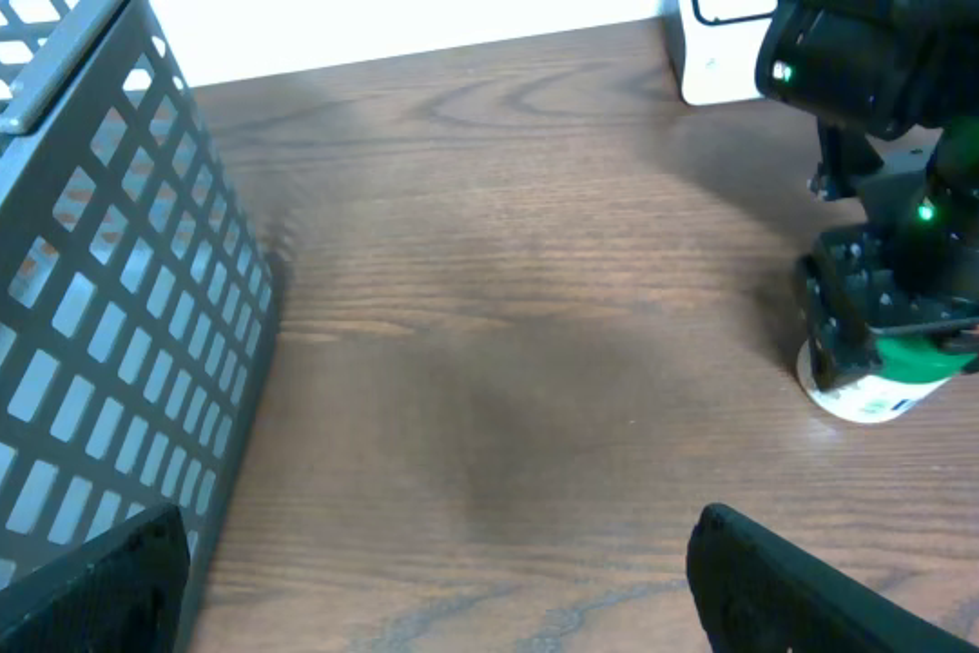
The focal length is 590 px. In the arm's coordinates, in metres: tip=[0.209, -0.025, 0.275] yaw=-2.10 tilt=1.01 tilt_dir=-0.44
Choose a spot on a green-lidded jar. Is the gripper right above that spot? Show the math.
Green-lidded jar: at (878, 398)
Spot straight below the gripper: (503, 644)
Offset right in the picture ≈ 0.219 m
Offset up in the picture ≈ 0.118 m
Picture right, in the arm's axes = (cos(yaw), sin(yaw)) = (cos(-2.10), sin(-2.10)) = (-0.505, -0.863)
Picture up, in the arm's axes = (-sin(yaw), cos(yaw)) = (0.863, -0.505)
Move = offset right × picture right + offset up × picture up = 0.219 × (-0.505, -0.863) + 0.118 × (0.863, -0.505) = (-0.009, -0.249) m
Goal = tip + move = (0.209, -0.025) + (-0.009, -0.249) = (0.200, -0.274) m
Distance to move = √((-0.009)² + (-0.249)²) = 0.249 m
Lined up (within 0.02 m)? 0.249 ≥ 0.02, so no
